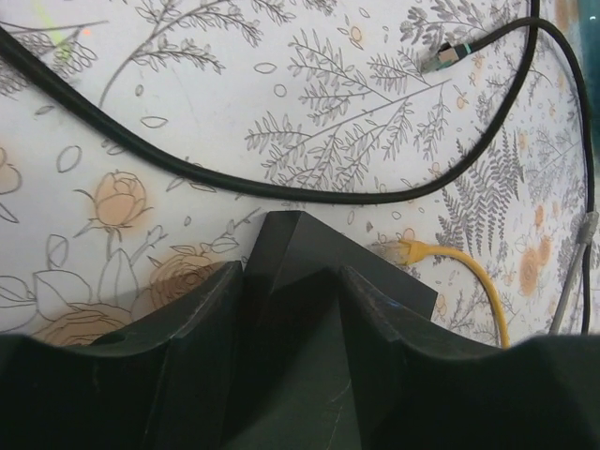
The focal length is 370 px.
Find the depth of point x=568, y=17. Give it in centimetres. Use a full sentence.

The depth of point x=568, y=17 is 37.7 cm.

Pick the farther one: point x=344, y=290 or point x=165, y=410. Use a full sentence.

Comparing how far point x=344, y=290 and point x=165, y=410 are from the camera, the farther is point x=344, y=290.

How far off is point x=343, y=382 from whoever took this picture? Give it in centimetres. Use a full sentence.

Along the camera's viewing axis, point x=343, y=382 is 15.9 cm out.

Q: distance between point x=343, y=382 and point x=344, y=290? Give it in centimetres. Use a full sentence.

The estimated distance from point x=344, y=290 to point x=343, y=382 is 5.1 cm.

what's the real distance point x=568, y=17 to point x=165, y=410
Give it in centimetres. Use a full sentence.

Point x=165, y=410 lies at a distance from point x=568, y=17 of about 50.5 cm.

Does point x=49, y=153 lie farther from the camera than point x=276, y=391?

No.

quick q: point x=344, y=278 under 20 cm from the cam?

Yes.

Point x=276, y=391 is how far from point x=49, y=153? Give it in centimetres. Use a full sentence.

Between point x=49, y=153 and point x=276, y=391, the distance is 11.3 cm.

